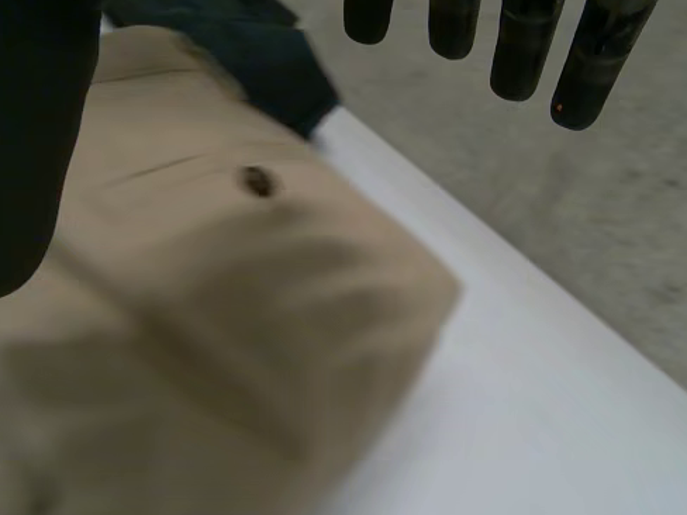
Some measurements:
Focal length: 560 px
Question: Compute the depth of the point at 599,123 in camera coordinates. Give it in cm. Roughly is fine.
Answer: 64 cm.

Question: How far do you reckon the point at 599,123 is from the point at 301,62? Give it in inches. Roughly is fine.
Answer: 15 in.

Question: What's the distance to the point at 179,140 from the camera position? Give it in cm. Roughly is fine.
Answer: 23 cm.

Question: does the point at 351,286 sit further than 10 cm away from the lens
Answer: Yes.

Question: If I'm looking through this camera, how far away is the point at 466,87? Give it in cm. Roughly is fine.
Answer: 73 cm.

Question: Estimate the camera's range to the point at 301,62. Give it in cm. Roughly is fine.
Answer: 46 cm.

